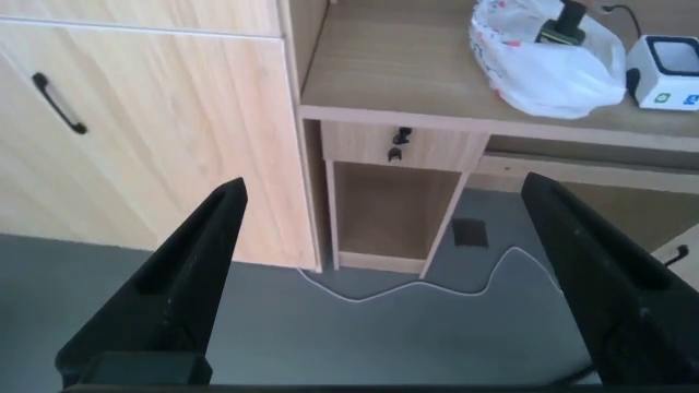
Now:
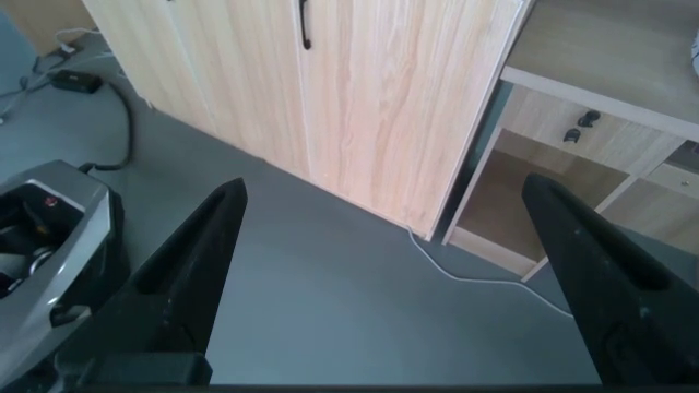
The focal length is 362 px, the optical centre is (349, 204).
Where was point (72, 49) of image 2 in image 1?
out of view
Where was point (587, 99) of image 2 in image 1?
[392, 120]
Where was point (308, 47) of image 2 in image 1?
[83, 131]
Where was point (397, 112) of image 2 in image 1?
[220, 172]
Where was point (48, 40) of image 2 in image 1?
out of view
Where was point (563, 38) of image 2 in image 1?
[356, 55]
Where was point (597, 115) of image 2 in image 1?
[409, 130]
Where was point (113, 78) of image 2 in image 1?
out of view
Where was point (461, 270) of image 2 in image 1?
[361, 289]
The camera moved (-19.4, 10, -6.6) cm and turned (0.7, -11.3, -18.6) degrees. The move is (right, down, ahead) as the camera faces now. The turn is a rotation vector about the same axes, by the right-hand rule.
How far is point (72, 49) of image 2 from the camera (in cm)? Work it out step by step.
In image 1: out of view, so can't triangulate
Estimated depth: about 156.6 cm
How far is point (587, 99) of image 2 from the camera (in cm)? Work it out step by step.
In image 1: (392, 120)
Lens distortion: small
With the camera's turn undone = (392, 120) rotated by (-0.7, 11.3, 18.6) degrees = (491, 151)
Disparity in x = 491 - 587 = -96 px
Pixels from centre = 491 - 349 = 142 px
Depth = (focal length * move right - pixels from centre * move ahead) / disparity = (362 * (-19.4) - 142 * (-6.6)) / (-96) = (-7022.8 - (-937.2)) / (-96) = -6085.6 / (-96) = 63.4 cm
